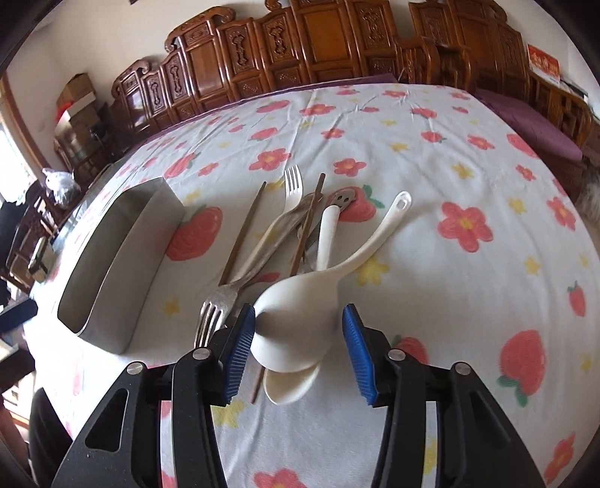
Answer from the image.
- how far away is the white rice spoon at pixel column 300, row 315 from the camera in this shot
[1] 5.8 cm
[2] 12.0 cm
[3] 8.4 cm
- [2]
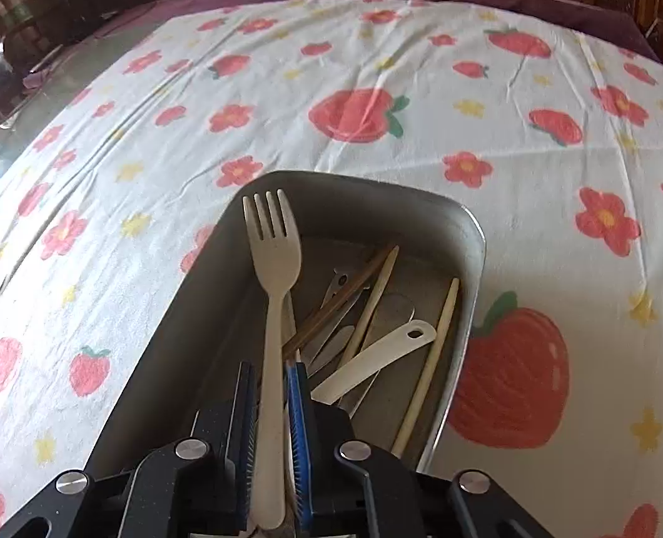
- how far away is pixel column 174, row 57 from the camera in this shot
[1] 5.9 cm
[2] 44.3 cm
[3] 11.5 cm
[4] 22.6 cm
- [2]
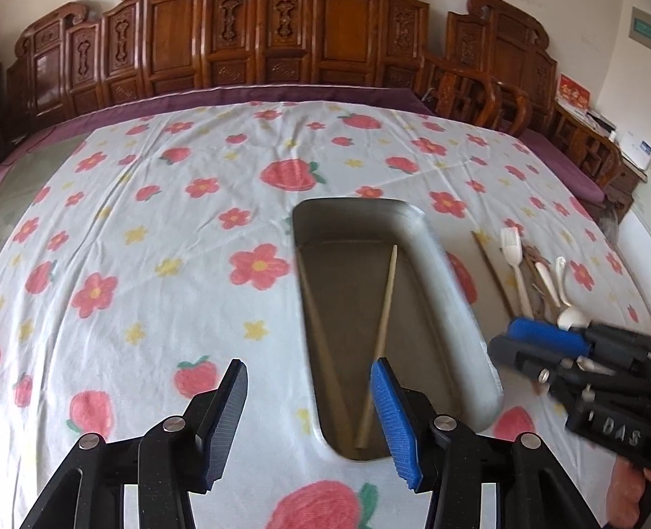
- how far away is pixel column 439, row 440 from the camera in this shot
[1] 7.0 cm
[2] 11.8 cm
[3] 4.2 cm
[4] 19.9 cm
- [1]
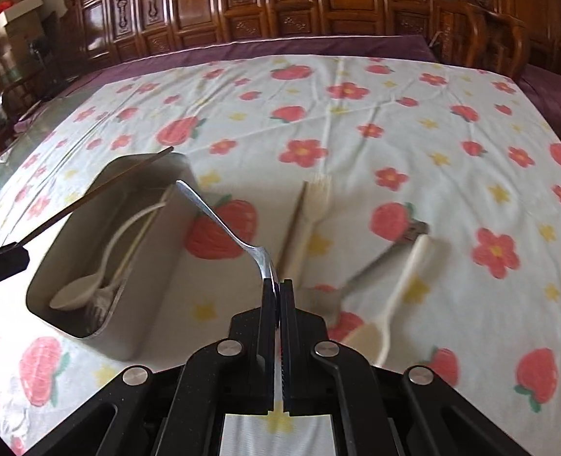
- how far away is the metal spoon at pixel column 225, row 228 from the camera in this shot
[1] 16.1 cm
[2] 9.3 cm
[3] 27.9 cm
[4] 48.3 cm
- [3]
